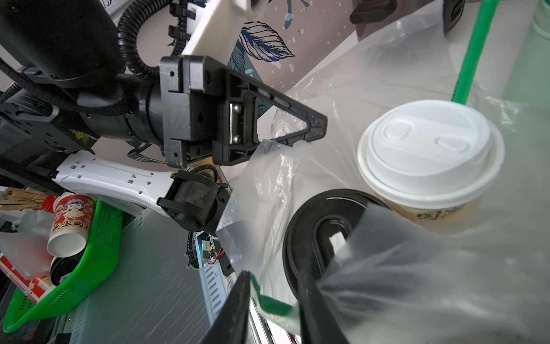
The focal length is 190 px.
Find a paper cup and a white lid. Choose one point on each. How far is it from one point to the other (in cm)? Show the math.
Paper cup: pixel (73, 207), depth ≈ 48.8 cm
White lid: pixel (430, 151), depth ≈ 12.4 cm
Difference across the image ≈ 61.6 cm
Depth difference = 48.8 - 12.4 = 36.4 cm
Distance = √(difference across the image² + depth difference²) = √(61.6² + 36.4²) = 71.6 cm
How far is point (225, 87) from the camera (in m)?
0.131
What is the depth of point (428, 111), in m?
0.144
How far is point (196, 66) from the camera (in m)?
0.111
